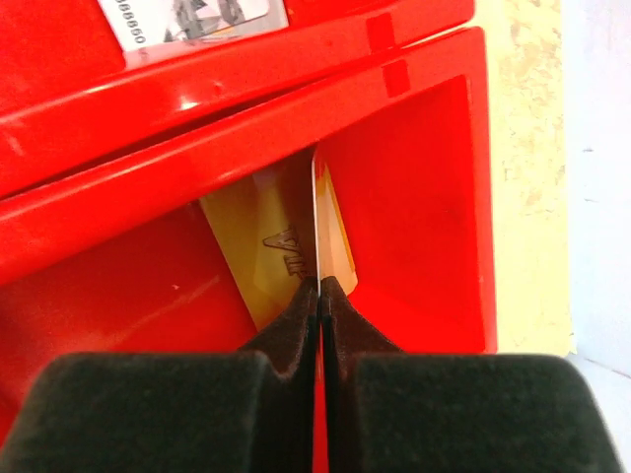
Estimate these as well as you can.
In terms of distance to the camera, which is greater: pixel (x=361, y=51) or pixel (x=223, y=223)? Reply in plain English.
Pixel (x=223, y=223) is the farther one.
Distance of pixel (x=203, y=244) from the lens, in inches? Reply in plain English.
That's 6 inches.
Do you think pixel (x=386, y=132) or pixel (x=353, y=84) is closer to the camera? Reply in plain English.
Pixel (x=353, y=84), it seems.
